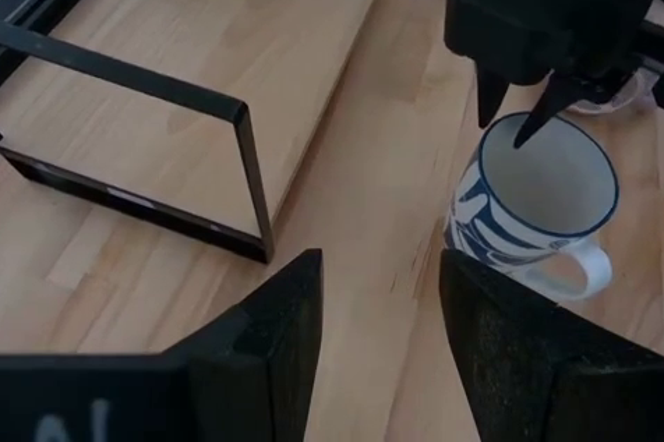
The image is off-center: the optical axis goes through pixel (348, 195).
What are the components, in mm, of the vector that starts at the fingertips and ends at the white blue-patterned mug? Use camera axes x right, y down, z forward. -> [97, -17, 148]
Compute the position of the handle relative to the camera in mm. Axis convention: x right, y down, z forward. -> [133, 31, 252]
